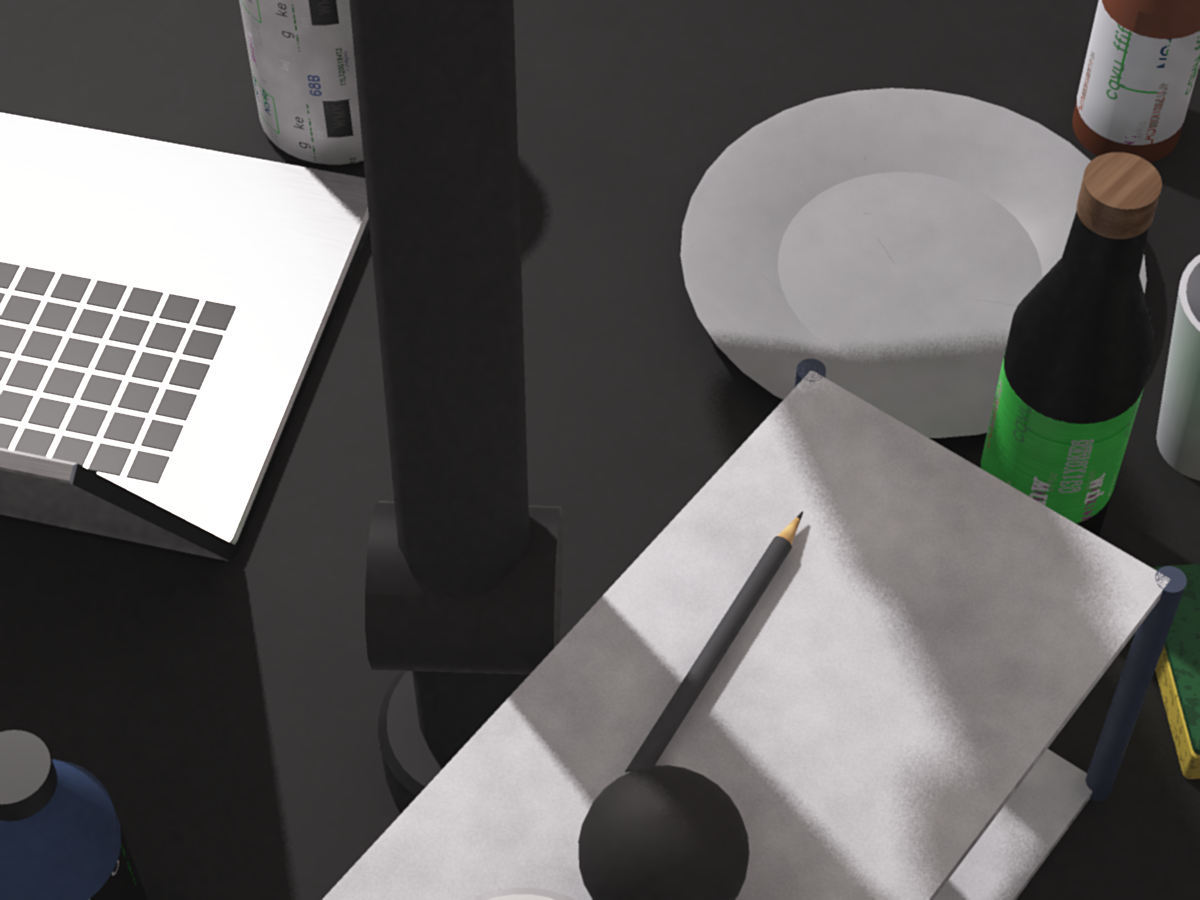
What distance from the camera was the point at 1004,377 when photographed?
98.5 cm

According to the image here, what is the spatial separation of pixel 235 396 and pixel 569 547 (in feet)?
0.589

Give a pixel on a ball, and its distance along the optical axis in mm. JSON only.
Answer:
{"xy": [663, 839], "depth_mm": 738}

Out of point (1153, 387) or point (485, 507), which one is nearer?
point (485, 507)

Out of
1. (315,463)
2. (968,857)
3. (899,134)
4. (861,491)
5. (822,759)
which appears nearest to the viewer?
(822,759)

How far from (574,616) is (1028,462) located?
8.44 inches

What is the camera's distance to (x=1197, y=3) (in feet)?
3.704

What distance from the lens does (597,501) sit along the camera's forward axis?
1.086 m

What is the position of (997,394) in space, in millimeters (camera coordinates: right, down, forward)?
(172, -24, 1001)

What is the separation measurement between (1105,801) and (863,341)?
0.872 feet

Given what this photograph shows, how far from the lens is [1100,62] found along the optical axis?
1.175 metres

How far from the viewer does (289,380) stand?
111.4cm

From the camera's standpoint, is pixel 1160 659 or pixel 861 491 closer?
pixel 861 491

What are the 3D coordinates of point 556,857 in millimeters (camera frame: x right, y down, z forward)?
(-15, 140, 796)

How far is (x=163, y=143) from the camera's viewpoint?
120.8 cm

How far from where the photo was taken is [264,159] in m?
1.218

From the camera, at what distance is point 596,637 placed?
849mm

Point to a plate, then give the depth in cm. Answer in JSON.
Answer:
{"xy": [881, 247], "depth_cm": 117.4}
